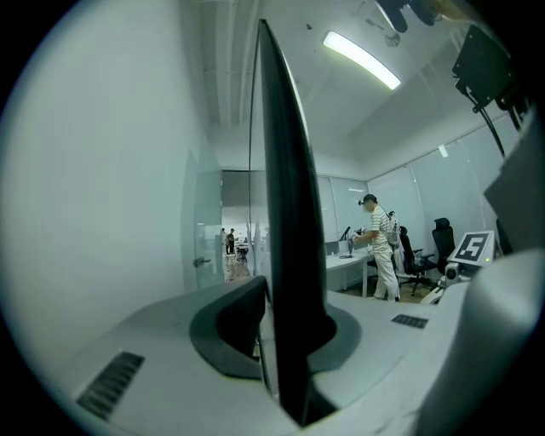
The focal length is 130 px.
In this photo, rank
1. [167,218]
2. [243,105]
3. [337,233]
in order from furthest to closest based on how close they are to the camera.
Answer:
[337,233] → [243,105] → [167,218]

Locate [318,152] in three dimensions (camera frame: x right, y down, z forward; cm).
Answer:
(90.6, -131.5, 235.0)

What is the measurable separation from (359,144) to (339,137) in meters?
0.537

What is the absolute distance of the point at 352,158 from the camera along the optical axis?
2.545 metres

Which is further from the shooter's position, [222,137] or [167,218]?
[222,137]

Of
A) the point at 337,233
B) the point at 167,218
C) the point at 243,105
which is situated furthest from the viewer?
the point at 337,233

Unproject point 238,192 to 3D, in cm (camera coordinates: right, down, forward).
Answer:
(-56.2, -41.5, 205.5)

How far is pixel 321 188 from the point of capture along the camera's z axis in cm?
227.0

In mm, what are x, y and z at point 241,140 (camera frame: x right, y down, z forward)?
(-555, -1359, 2031)

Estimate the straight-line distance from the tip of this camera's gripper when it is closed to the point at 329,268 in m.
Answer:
1.672

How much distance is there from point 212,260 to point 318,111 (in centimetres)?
305.9

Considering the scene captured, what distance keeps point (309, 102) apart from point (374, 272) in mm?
3267

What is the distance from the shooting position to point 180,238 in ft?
3.044

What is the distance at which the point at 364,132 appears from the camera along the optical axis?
2.264m

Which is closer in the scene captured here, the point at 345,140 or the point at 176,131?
the point at 176,131

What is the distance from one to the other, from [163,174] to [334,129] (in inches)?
125.70

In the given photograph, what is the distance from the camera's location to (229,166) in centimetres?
193.6

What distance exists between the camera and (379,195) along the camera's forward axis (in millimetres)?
2310

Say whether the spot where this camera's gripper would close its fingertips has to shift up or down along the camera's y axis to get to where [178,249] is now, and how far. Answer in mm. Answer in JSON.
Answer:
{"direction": "down", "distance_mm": 203}

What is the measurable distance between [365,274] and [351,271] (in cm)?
43.6

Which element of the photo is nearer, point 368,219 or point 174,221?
point 174,221

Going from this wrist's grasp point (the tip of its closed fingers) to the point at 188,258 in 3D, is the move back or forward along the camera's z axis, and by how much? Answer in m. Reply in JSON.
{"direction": "forward", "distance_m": 0.886}

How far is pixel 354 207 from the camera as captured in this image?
2.405 metres

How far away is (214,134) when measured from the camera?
193.2 centimetres

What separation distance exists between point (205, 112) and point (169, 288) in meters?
2.203

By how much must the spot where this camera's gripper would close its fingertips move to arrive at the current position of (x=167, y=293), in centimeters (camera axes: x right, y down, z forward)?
(-74.6, 48.1, 56.0)

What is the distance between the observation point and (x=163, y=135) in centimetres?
70.3
